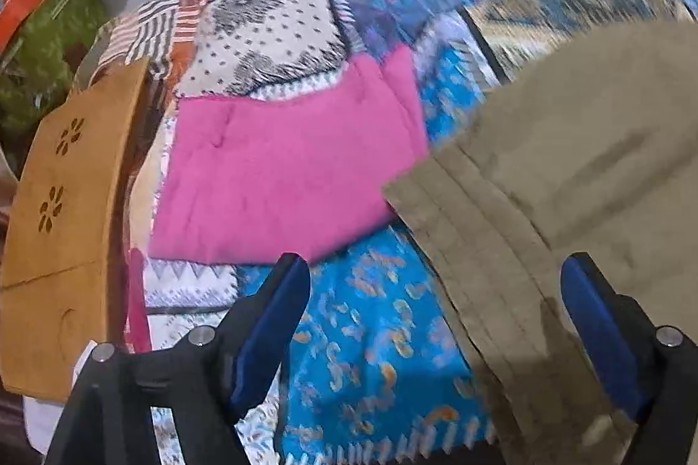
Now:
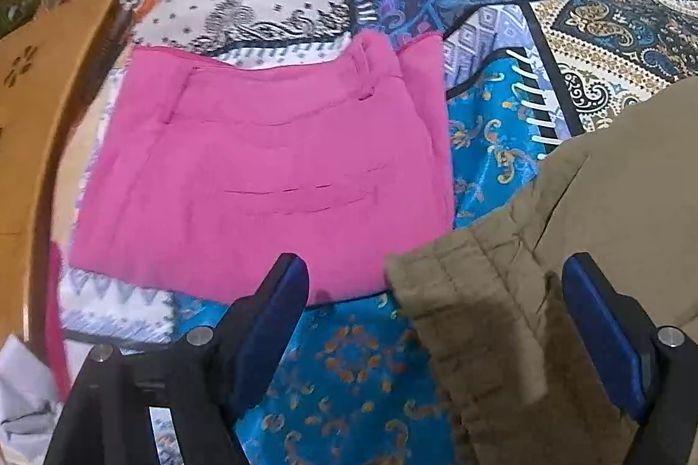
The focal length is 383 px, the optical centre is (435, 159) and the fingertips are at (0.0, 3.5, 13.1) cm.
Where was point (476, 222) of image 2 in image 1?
[437, 152]
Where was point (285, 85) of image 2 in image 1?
[304, 106]
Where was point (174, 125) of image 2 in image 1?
[223, 147]
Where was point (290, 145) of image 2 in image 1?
[312, 145]
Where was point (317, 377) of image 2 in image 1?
[349, 296]
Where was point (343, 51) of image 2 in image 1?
[344, 75]
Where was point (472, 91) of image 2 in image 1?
[432, 77]
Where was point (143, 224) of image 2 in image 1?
[207, 219]
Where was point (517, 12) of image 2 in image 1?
[455, 14]
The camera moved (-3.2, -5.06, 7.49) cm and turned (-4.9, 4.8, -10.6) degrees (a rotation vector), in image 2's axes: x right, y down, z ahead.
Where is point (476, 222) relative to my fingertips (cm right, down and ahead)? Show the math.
Match in image 1: (437, 152)
Lens distortion: small
Without the rotation = (437, 152) rotated by (4.9, -4.8, 10.6) degrees = (409, 117)
Parallax in y = 117 - 222 = -105 px
Pixels from centre = 117 - 159 = -42 px
Depth = (focal length × move down - pixels from centre × move ahead) / parallax = (383 × (-5.06) - (-42) × 7.49) / (-105) = (-1937.98 - (-314.58)) / (-105) = -1623.4 / (-105) = 15.5 cm
Right of the camera = (x - centre x) × depth / focal length = (476 - 435) × 15.5 / 383 = 1.7 cm
Down from the camera = (y - centre y) × depth / focal length = (222 - 159) × 15.5 / 383 = 2.5 cm
From the fingertips = (right, down, depth) - fingertips = (1.7, 2.5, 15.5) - (0.0, 3.5, 13.1) = (1.7, -1.0, 2.4) cm
Would closing now pinch that exact spot? no
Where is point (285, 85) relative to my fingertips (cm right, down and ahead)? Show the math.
Match in image 1: (304, 106)
Lens distortion: small
Without the rotation = (304, 106) rotated by (4.9, -4.8, 10.6) degrees = (280, 42)
Parallax in y = 42 - 85 = -43 px
Pixels from centre = 42 - 159 = -117 px
Depth = (focal length × move down - pixels from centre × move ahead) / parallax = (383 × (-5.06) - (-117) × 7.49) / (-43) = (-1937.98 - (-876.33)) / (-43) = -1061.65 / (-43) = 24.7 cm
Right of the camera ≈ -10.4 cm
Down from the camera ≈ -5.1 cm
From the fingertips = (right, down, depth) - fingertips = (-10.4, -5.1, 24.7) - (0.0, 3.5, 13.1) = (-10.4, -8.6, 11.6) cm
Would closing now pinch that exact spot? no
